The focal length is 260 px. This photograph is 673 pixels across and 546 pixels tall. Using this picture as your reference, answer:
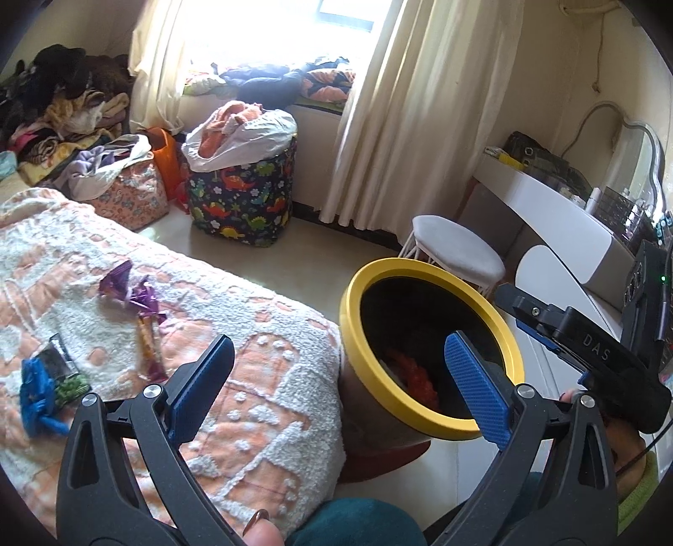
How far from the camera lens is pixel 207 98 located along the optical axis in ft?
3.813

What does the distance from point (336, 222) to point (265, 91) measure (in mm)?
810

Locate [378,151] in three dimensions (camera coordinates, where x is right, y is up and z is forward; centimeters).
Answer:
(19.3, 52.9, 109.1)

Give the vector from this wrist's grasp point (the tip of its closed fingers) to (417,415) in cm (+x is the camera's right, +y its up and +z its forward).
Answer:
(6.9, -9.1, 5.6)

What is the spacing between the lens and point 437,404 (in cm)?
37.4

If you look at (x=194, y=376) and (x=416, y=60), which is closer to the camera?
(x=194, y=376)

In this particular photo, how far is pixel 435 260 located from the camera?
690mm

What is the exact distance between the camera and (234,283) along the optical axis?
301mm

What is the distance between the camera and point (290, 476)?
0.158m

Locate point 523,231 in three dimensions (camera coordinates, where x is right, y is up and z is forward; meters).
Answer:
(1.056, 0.203, 1.170)

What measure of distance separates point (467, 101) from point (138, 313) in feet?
4.231

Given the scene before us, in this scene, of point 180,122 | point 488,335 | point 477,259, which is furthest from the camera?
point 180,122

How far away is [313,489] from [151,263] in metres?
0.312

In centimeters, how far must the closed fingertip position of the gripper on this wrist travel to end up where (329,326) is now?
21.0

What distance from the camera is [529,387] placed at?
0.201ft

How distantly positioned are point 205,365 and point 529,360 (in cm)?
69.1

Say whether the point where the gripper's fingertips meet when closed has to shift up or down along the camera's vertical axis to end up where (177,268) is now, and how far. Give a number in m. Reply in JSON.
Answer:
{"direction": "up", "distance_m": 0.034}

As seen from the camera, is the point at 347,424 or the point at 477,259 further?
the point at 477,259

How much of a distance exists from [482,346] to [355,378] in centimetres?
22.7

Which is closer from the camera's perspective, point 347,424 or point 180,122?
point 347,424

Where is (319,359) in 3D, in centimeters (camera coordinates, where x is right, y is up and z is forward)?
(-1.7, -9.9, 26.7)

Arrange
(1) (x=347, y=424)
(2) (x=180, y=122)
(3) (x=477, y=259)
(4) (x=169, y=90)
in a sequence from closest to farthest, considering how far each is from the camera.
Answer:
(1) (x=347, y=424) < (3) (x=477, y=259) < (4) (x=169, y=90) < (2) (x=180, y=122)

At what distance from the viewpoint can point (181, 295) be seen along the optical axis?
25.3 cm

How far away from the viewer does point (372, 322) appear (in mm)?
414

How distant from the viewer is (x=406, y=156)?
112.6 centimetres

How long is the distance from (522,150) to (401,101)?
632mm

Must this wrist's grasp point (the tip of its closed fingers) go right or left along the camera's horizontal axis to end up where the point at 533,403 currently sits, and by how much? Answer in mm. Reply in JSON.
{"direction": "right", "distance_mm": 61}
